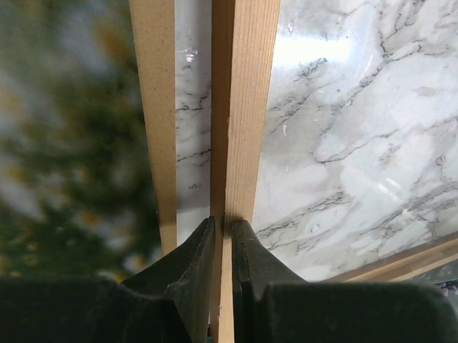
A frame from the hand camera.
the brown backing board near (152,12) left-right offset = left: 0.020 m
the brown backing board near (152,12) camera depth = 0.091 m
